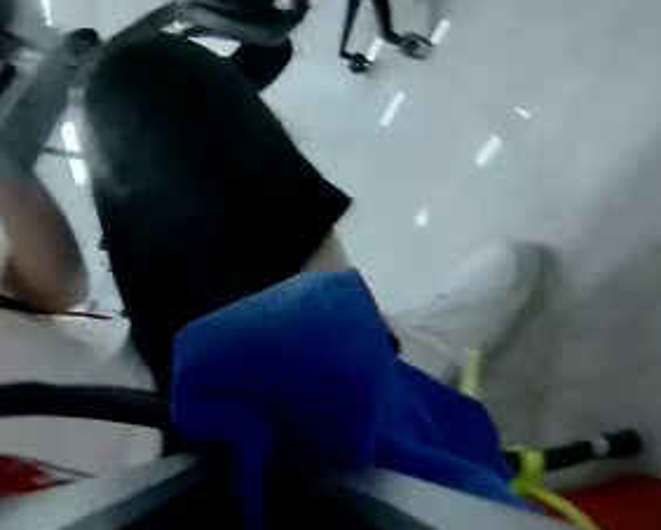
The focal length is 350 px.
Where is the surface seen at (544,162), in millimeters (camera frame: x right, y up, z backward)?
(245, 114, -379)

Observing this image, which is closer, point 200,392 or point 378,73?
point 200,392

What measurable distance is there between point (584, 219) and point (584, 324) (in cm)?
10.0

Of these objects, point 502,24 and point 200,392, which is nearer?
point 200,392

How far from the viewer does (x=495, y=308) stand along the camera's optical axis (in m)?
0.353

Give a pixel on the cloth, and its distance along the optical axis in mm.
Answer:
(310, 383), 97 mm

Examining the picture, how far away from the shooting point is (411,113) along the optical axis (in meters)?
0.695

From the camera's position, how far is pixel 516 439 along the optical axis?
1.031 ft

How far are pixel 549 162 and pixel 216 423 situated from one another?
42.5 cm

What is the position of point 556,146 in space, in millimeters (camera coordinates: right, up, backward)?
(253, 130, -364)

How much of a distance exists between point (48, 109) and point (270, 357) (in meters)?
0.185

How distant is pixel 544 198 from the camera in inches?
14.61

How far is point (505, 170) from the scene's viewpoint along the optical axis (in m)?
0.438

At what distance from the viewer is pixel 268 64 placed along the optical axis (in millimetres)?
881

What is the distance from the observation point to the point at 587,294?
299 mm

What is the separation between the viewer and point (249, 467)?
94mm

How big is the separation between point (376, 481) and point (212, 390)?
0.051 m

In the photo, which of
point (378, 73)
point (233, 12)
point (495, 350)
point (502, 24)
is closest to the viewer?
point (495, 350)
